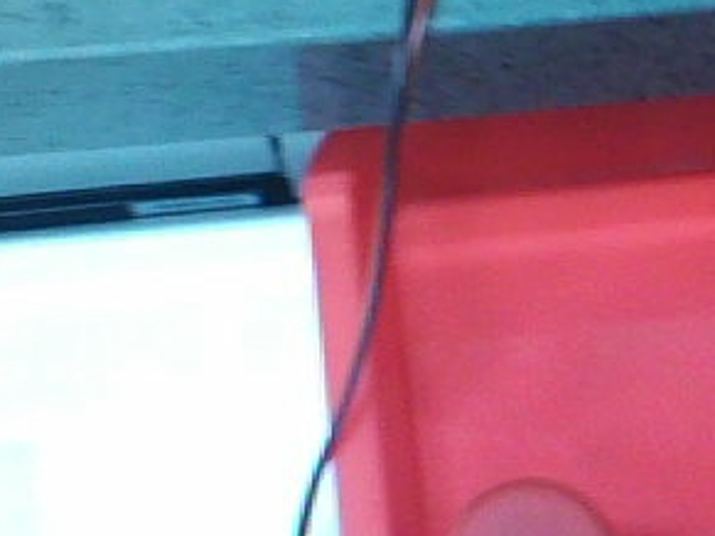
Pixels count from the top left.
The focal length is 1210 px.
Query: which of the spot at [630, 340] and the spot at [65, 79] does the camera see from farther away
[A] the spot at [65, 79]
[B] the spot at [630, 340]
Result: B
Query: Could you estimate how far the spot at [320, 411] is from the camera?
[A] 74.8 cm
[B] 35.7 cm
[C] 156.5 cm
Result: B
Query: Find the distance between the spot at [458, 288] and the camera.
[A] 37.0 cm
[B] 77.3 cm
[C] 161.2 cm
Result: A
Query: What's the camera depth reading for the spot at [281, 473]?
[A] 8.7 cm
[B] 4.3 cm
[C] 34.9 cm
[D] 17.4 cm
Result: C
Query: Distance from the spot at [458, 288] to the spot at [50, 510]?
[A] 13.4 cm
[B] 30.8 cm
[C] 20.3 cm
[D] 46.6 cm
Result: A
Query: Give me the depth of the spot at [50, 510].
[A] 34.9 cm
[B] 49.4 cm
Result: A
Query: How far from the camera would you say the spot at [185, 291] is?
[A] 37.8 cm
[B] 65.0 cm
Result: A
Query: What's the as-the-crow-flies distance from the spot at [281, 473] to the spot at [65, 79]?
[A] 12.3 cm
[B] 3.4 cm
[C] 6.5 cm
[D] 23.1 cm
Result: A
